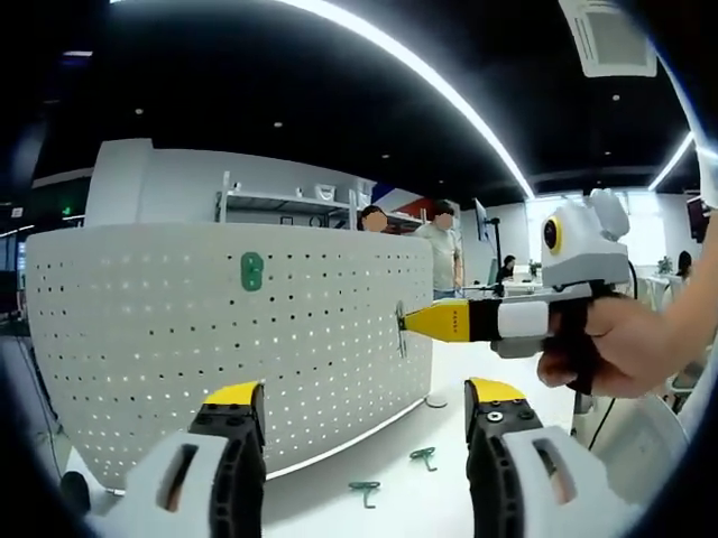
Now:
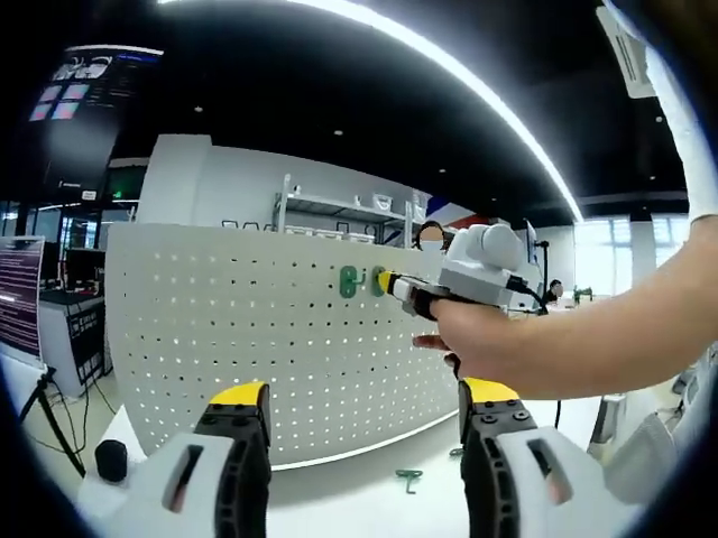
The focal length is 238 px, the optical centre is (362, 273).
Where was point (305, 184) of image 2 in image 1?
[246, 180]
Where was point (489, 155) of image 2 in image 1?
[435, 138]
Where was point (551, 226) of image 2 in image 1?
[501, 205]
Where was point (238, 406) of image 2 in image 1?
on the gripper
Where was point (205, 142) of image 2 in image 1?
[147, 146]
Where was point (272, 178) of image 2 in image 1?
[213, 178]
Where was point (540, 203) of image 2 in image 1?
[489, 183]
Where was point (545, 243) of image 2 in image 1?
[496, 220]
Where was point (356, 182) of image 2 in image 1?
[297, 174]
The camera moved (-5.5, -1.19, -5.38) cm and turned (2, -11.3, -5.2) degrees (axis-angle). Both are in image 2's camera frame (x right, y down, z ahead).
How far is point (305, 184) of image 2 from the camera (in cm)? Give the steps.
Same point in image 1: (246, 180)
Lens distortion: too large to triangulate
Depth by eye ≈ 281.9 cm
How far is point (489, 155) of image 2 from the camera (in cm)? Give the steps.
Same point in image 1: (435, 138)
Lens distortion: too large to triangulate
Depth by eye ≈ 260.4 cm
